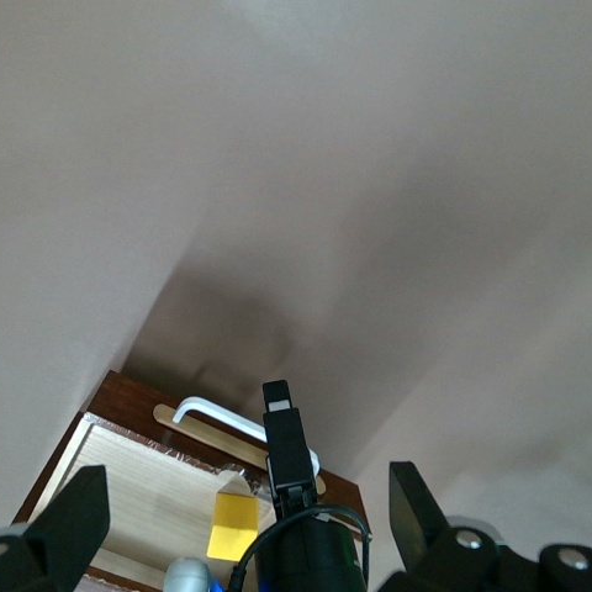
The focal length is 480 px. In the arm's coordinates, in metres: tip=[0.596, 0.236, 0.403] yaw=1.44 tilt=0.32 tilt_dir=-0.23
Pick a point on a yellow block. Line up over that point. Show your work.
Yellow block: at (236, 514)
Spot straight below the gripper: (279, 199)
Gap right in the image ≈ -0.049 m
Gap up in the image ≈ -0.318 m
Image right, in the arm's axes = (cos(yaw), sin(yaw)) = (cos(1.44), sin(1.44)) = (0.130, 0.991)
Image up, in the arm's axes = (-sin(yaw), cos(yaw)) = (-0.991, 0.130)
Move = gap right × image right + gap up × image up = -0.049 × (0.130, 0.991) + (-0.318) × (-0.991, 0.130) = (0.309, -0.090) m
New position = tip + move = (0.596, 0.236) + (0.309, -0.090) = (0.905, 0.146) m
Distance to move = √(0.309² + (-0.090)²) = 0.322 m
Lined up before the move (within 0.02 m)? 0.322 ≥ 0.02, so no
